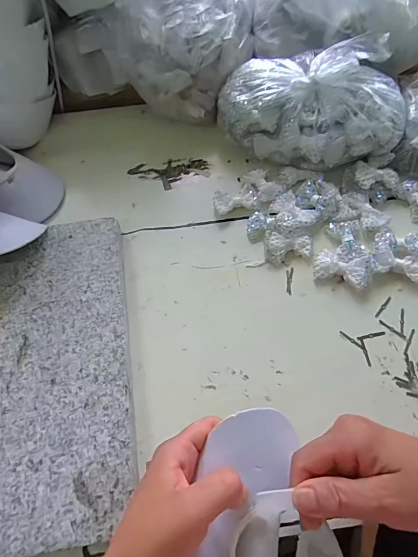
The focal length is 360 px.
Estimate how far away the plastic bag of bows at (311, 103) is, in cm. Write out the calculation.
Edges: (219, 127), (399, 88)
True size ≈ 22.4 cm
Size in the image = √((399 - 219)² + (127 - 88)²) = 184 px
Depth = focal length · true size / size in the image = 360 · 22.4 / 184 = 43.8 cm
